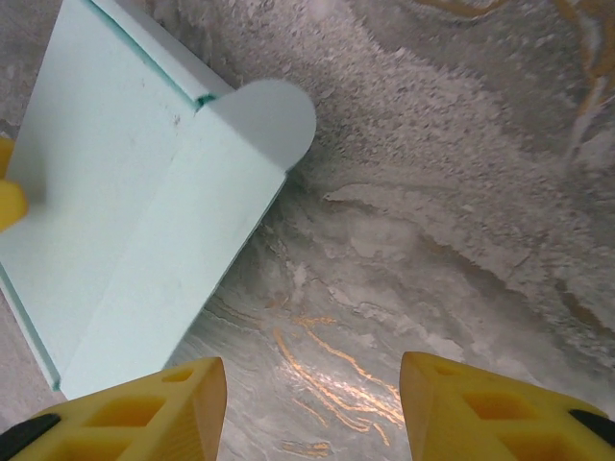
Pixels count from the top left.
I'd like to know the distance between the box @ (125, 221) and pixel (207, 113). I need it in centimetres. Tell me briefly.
The vector from the box @ (125, 221) to pixel (207, 113) has a length of 5.7 cm.

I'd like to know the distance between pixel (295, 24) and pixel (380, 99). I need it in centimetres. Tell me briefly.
The vector from pixel (295, 24) to pixel (380, 99) has a length of 5.0 cm.

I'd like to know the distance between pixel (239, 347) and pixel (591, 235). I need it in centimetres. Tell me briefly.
The vector from pixel (239, 347) to pixel (591, 235) has a length of 13.8 cm.

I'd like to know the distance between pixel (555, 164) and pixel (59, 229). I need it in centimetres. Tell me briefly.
The vector from pixel (555, 164) to pixel (59, 229) has a length of 19.5 cm.

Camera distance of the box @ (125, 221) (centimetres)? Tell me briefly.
From the viewpoint of this photo, the box @ (125, 221) is 14.4 cm away.

